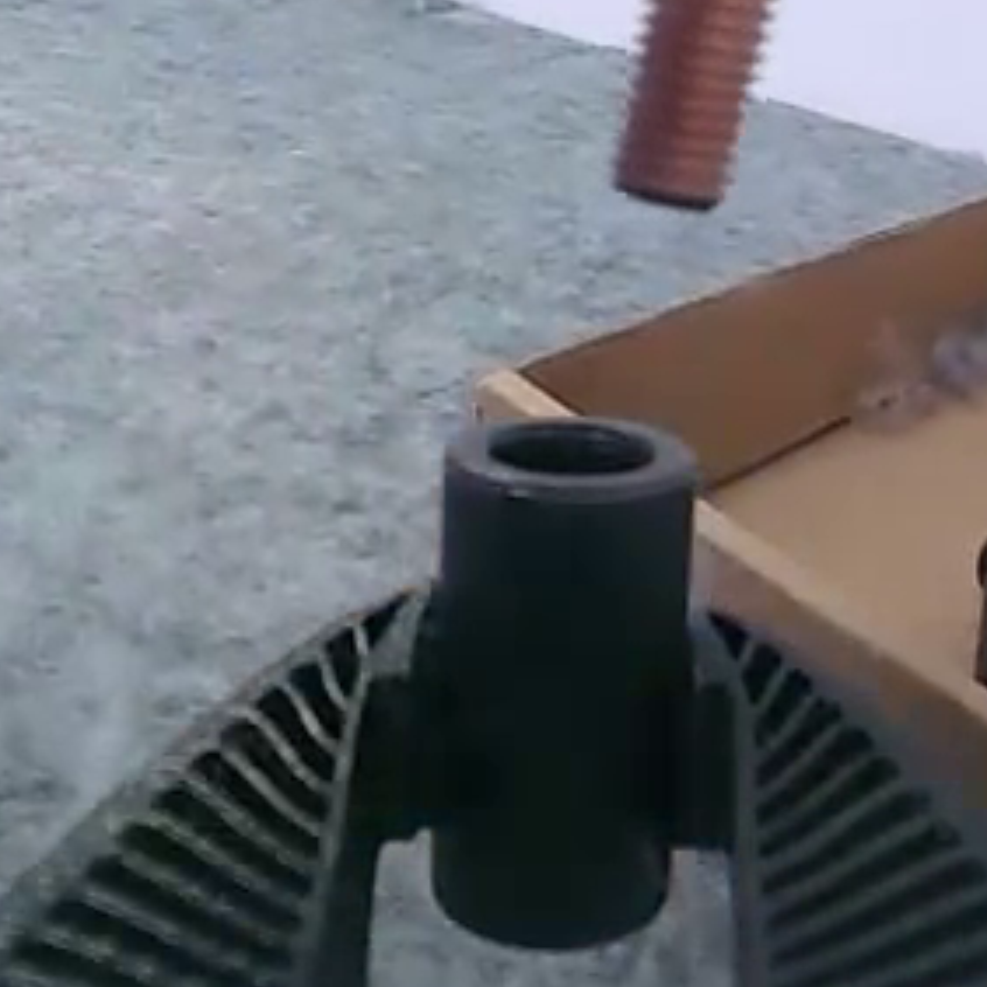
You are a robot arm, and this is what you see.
If you measured the black sleeve with a tape, what would you get along its longest side? Answer in a sentence. Answer: It comes to about 41 millimetres.
gripper aperture needed for the black sleeve? Answer in a sentence. Answer: I'd say 21 millimetres.
